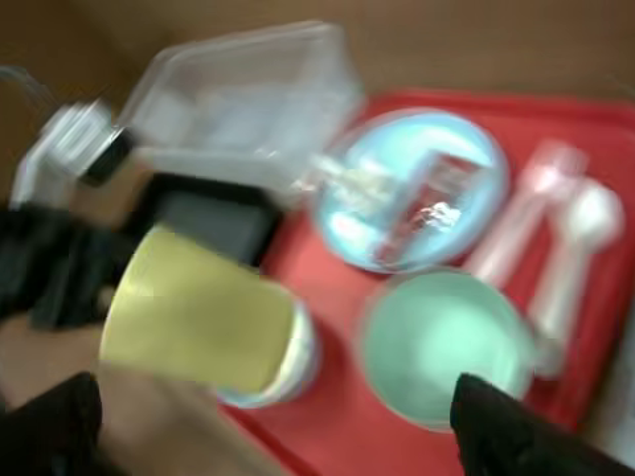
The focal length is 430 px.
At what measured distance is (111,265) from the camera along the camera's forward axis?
0.770 feet

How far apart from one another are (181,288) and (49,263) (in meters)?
0.079

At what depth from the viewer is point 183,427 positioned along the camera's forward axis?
0.455 metres

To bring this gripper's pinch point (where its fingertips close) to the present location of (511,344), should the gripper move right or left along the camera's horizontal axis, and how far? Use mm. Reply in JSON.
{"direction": "right", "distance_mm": 151}

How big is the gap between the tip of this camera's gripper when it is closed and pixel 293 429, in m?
0.338

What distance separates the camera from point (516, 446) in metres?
0.074

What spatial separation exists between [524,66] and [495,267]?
0.233 meters

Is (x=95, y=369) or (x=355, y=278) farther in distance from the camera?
(x=95, y=369)

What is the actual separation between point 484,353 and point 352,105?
331 millimetres

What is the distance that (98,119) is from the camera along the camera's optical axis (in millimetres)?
235

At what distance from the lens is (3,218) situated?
21.9 centimetres

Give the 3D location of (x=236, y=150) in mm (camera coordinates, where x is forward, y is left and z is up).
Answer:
(615, 119, 128)

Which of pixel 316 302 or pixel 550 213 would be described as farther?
pixel 316 302

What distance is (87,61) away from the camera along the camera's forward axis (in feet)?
2.848

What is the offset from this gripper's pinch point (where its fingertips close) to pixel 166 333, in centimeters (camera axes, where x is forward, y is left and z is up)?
(10.9, 6.5, -1.2)

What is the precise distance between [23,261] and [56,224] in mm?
25

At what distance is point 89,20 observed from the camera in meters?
0.854

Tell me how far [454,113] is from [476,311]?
22.4cm

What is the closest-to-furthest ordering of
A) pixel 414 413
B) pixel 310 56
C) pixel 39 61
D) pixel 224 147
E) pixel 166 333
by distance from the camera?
pixel 166 333 < pixel 414 413 < pixel 310 56 < pixel 224 147 < pixel 39 61

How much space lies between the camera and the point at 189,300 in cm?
20.7

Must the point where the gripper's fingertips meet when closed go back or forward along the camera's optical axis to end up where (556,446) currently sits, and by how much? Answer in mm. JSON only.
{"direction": "back", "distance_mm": 28}

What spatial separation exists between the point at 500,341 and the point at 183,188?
475 mm

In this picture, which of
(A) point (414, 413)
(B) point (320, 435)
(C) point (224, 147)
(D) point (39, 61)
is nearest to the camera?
(A) point (414, 413)

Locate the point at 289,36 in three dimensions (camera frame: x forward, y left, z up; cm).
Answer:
(52.1, 3.6, 24.7)

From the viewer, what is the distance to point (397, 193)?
45.9 centimetres

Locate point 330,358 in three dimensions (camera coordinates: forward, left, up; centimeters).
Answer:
(41.5, -1.1, -11.6)

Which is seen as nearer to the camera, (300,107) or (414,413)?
(414,413)
